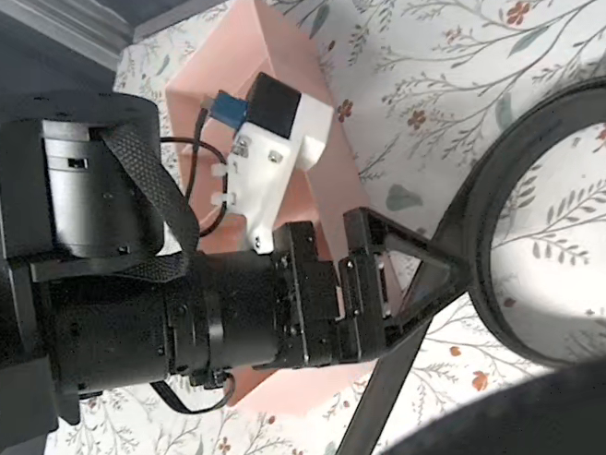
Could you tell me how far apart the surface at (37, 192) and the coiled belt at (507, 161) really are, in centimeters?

26.5 centimeters

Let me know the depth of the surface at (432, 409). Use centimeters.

38.1 centimeters

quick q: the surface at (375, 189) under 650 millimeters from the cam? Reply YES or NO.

YES

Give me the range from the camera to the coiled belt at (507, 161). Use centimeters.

38.4 centimeters

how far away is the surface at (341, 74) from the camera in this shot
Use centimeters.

53.0 centimeters

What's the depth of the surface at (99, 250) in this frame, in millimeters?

268 millimeters

